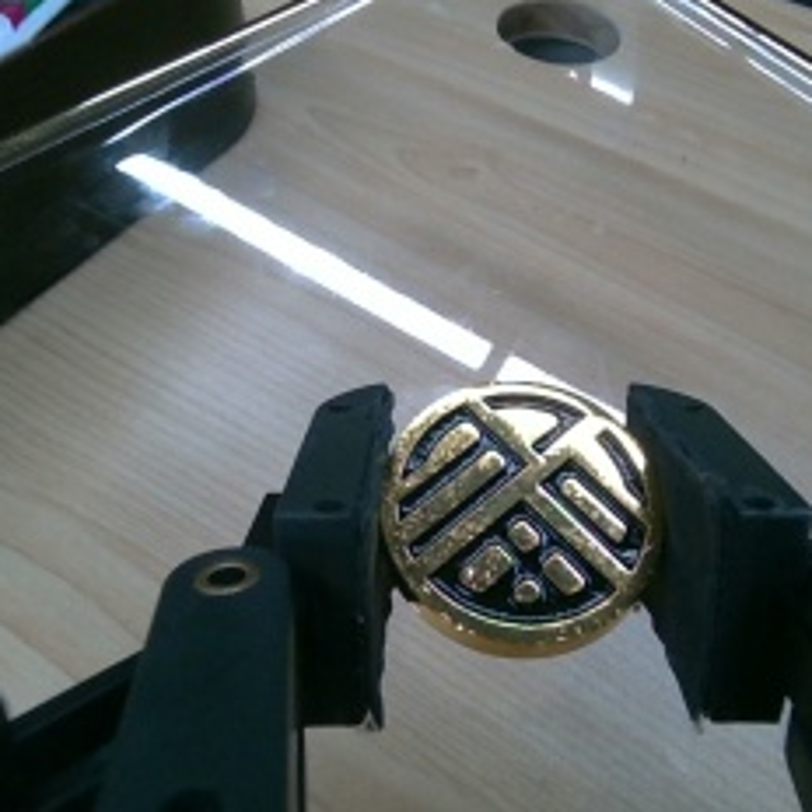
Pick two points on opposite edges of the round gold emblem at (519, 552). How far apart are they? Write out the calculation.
Physical size ≈ 3.1 cm
Endpoints: (519, 386), (519, 656)
Size in the image = 656 - 386 = 270 px
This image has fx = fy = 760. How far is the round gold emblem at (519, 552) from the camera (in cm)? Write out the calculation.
Depth = focal length · physical size / size in the image = 760 · 3.1 / 270 = 8.7 cm
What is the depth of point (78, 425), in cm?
19.1
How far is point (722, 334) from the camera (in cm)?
22.0
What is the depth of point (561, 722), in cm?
15.8
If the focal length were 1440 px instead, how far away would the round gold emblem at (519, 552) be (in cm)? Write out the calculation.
Depth = focal length · physical size / size in the image = 1440 · 3.1 / 270 = 16.5 cm
